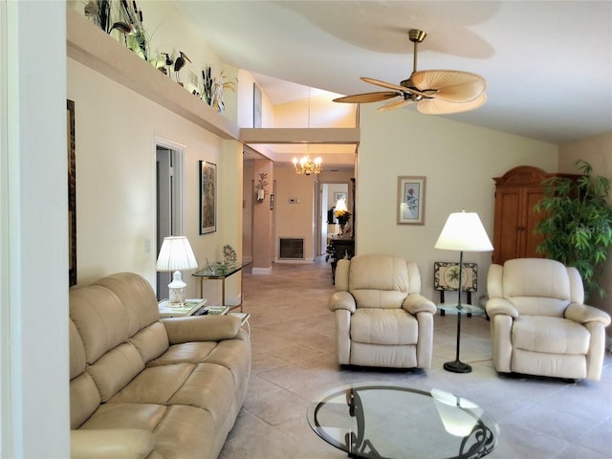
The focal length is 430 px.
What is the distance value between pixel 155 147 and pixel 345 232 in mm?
6366

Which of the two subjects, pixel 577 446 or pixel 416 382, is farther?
pixel 416 382

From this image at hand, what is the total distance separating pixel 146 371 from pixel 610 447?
2.91 metres

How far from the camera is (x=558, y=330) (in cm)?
361

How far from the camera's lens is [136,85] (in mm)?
3432

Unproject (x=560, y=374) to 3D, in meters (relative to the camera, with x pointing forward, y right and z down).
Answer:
(3.61, 2.12, 1.21)

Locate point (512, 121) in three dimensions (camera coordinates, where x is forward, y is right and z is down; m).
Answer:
(5.18, 2.47, -1.29)

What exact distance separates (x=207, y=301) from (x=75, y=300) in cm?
336

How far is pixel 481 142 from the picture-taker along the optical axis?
19.3ft

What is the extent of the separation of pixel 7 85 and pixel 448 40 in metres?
3.30

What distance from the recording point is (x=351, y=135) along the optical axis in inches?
242

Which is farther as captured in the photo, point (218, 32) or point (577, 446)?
point (218, 32)

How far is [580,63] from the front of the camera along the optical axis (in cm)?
312

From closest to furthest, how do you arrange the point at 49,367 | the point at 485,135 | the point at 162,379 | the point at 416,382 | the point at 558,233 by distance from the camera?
the point at 49,367, the point at 162,379, the point at 416,382, the point at 558,233, the point at 485,135

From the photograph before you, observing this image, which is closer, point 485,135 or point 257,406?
point 257,406

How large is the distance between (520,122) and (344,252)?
4105 millimetres

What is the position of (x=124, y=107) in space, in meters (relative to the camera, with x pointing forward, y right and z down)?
(3.45, -1.44, -0.97)

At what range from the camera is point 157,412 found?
6.95ft

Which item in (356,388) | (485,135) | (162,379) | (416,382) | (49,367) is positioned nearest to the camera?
(49,367)

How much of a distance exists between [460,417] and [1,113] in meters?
2.67

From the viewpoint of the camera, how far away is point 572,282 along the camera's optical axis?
409 cm

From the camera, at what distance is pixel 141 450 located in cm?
156

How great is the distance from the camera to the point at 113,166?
3301mm
